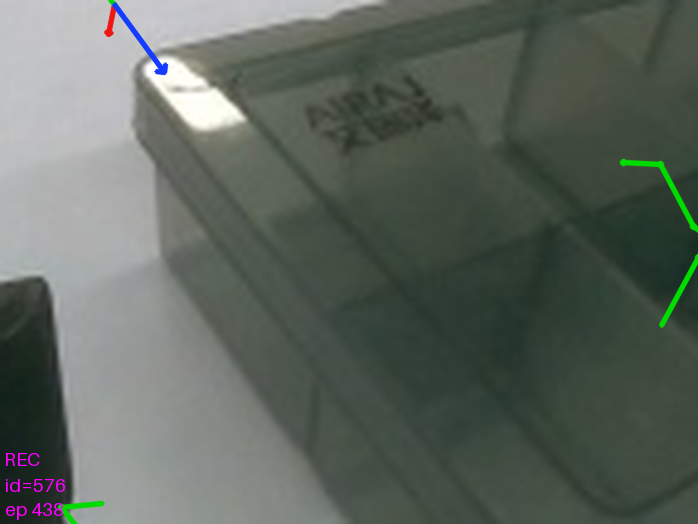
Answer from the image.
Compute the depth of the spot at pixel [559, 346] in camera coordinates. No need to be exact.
About 16cm
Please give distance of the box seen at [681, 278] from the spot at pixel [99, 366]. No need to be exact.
About 12cm
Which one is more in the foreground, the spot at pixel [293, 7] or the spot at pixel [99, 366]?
The spot at pixel [99, 366]
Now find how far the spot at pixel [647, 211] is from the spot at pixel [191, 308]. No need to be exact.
About 9cm
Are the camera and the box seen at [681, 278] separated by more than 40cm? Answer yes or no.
No
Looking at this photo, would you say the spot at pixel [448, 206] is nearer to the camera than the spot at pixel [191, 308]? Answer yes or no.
Yes
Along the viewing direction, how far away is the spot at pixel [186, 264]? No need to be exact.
About 22cm
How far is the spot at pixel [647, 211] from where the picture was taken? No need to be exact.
About 20cm
